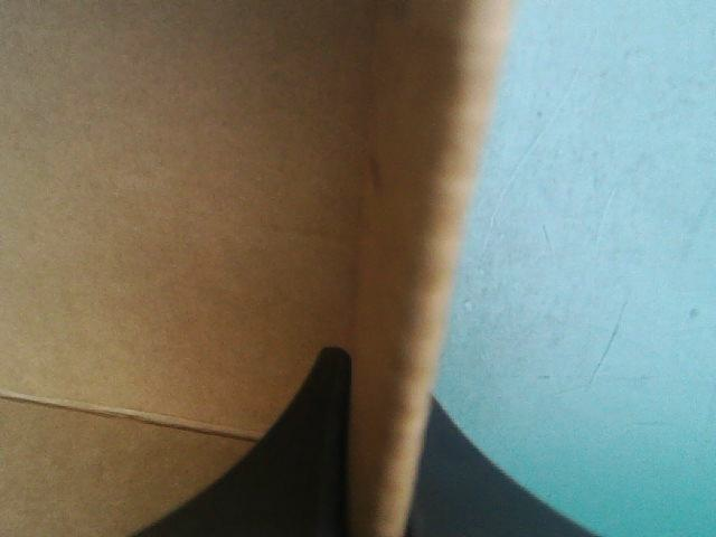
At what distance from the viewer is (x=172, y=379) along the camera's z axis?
184 millimetres

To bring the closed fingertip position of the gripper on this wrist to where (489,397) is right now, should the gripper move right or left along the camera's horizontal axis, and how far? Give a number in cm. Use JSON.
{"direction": "right", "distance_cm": 5.2}

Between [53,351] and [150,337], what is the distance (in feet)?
0.11

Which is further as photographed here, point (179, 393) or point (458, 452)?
point (179, 393)

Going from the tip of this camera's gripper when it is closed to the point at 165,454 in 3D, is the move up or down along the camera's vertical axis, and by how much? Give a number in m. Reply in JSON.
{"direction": "down", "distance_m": 0.039}

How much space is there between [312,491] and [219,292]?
0.388 feet

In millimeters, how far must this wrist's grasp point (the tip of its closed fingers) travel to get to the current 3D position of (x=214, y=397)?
83

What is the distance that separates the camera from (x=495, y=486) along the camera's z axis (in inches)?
2.80

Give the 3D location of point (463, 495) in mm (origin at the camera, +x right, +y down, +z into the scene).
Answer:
(13, 31, 68)

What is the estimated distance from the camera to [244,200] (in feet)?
0.58

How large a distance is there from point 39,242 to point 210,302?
5.5cm

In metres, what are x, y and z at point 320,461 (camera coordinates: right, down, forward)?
(-0.005, 0.030, 0.076)

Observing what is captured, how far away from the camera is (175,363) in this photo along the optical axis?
0.600 ft

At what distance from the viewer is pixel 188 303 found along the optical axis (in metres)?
0.18

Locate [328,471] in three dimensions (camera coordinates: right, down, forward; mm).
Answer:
(-4, 31, 74)

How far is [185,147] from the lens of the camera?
0.17 metres

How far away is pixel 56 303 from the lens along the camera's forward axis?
178 mm

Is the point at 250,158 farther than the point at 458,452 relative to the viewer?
Yes

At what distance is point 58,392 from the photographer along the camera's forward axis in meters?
0.19

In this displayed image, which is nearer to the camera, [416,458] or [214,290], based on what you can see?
[416,458]

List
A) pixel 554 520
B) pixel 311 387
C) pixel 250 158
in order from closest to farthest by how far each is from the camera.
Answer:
pixel 554 520 → pixel 311 387 → pixel 250 158

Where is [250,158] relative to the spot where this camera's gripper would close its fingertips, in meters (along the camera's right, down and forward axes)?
(-0.035, -0.059, 0.052)

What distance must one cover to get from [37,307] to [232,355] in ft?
0.21

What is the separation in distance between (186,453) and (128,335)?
44mm

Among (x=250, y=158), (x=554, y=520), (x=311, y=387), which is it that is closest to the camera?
(x=554, y=520)

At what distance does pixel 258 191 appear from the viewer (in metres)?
0.18
